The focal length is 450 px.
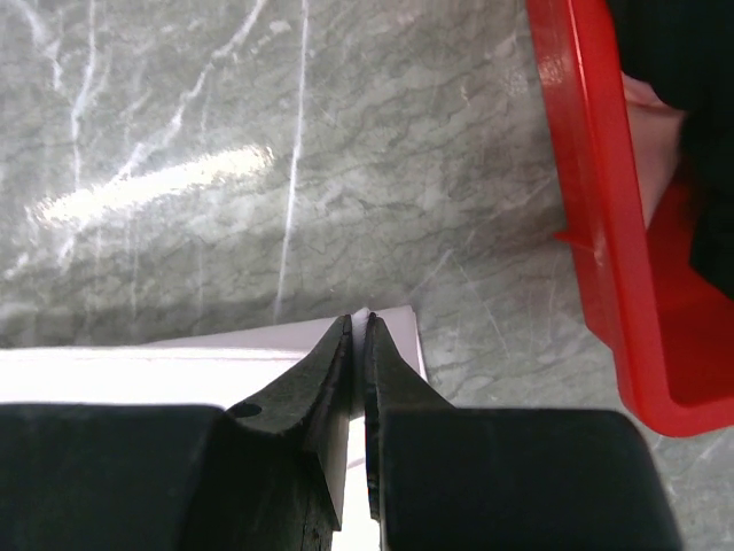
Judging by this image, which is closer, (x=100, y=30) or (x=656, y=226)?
(x=100, y=30)

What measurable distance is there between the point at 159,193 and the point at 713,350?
266mm

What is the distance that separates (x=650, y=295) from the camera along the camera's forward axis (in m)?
0.158

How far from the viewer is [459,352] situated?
243 millimetres

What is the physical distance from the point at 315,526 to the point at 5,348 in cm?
24.3

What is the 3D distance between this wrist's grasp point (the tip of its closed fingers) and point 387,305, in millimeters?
88

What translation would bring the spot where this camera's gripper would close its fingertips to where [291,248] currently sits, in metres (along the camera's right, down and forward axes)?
(-0.037, -0.031, 0.079)

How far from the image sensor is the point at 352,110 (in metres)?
0.216

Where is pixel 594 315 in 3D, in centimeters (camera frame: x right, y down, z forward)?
(10.8, 2.1, 22.1)

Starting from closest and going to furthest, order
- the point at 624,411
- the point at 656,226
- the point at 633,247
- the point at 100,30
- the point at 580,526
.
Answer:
the point at 580,526 → the point at 633,247 → the point at 100,30 → the point at 656,226 → the point at 624,411

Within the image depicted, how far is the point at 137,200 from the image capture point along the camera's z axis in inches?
8.70

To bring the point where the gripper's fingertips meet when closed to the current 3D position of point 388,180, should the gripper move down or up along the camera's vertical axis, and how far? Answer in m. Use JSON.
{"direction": "up", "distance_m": 0.064}

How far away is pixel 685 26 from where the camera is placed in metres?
0.149

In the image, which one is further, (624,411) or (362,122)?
(624,411)

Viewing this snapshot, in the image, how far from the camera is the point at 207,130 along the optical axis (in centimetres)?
21.6

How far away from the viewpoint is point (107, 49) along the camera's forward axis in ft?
0.679

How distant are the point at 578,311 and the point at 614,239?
0.319 feet

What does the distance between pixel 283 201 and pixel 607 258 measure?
0.480ft

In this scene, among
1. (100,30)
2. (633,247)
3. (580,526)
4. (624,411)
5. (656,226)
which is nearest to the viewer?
(580,526)

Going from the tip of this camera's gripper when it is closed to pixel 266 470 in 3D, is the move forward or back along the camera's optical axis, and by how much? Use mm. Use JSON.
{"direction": "back", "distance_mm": 100}

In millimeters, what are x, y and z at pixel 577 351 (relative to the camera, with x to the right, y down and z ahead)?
(110, 43, 245)

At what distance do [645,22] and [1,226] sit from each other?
29.3cm

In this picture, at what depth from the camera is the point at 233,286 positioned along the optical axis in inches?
9.13

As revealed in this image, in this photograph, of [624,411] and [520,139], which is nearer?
[520,139]

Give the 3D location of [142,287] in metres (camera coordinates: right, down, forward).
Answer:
(-0.120, 0.007, 0.231)

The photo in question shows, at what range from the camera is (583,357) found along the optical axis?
9.69 inches

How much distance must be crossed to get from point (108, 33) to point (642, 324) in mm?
258
